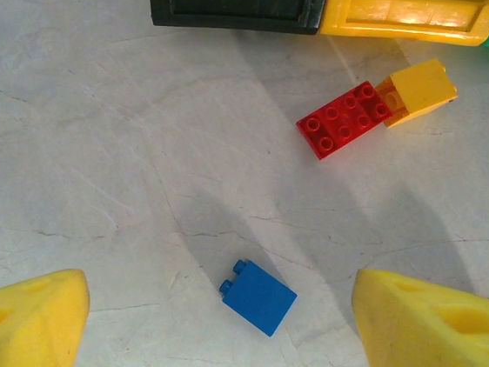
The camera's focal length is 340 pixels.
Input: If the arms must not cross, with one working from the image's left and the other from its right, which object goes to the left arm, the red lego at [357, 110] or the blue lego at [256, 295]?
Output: the blue lego
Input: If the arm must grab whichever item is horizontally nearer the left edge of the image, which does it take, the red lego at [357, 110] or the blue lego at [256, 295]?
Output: the blue lego
